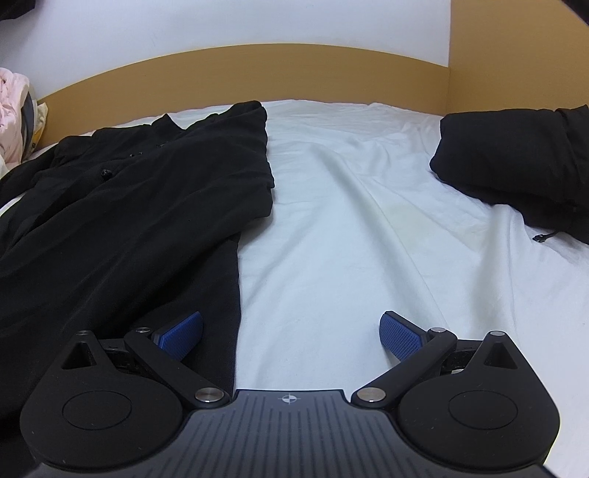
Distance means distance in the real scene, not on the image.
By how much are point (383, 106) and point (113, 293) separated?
913mm

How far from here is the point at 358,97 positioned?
2.657ft

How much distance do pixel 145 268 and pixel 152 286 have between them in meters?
0.01

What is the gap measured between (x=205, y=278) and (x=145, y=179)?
0.12 meters

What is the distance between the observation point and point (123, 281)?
135 millimetres

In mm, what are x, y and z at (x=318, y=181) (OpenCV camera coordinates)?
(30, -79, 298)

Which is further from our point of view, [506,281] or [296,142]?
[296,142]

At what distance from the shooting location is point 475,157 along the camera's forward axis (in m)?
0.27

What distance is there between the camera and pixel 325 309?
0.16m

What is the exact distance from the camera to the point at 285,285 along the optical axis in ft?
0.57

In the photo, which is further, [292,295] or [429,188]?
[429,188]

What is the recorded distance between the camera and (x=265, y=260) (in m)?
0.20

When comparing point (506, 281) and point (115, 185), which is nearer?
point (506, 281)

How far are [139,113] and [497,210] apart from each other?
1016 mm

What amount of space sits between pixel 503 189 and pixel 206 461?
0.36 metres

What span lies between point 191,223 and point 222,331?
0.267ft

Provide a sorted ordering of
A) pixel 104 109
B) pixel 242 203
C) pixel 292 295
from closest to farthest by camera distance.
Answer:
pixel 292 295 < pixel 242 203 < pixel 104 109

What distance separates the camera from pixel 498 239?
0.641ft

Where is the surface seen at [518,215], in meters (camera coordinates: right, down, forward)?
(0.267, -0.045, 0.243)

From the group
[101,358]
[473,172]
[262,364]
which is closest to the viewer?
[101,358]

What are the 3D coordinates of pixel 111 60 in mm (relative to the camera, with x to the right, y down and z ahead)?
(-627, -673, 634)

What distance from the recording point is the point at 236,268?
174 mm

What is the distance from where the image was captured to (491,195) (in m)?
0.27
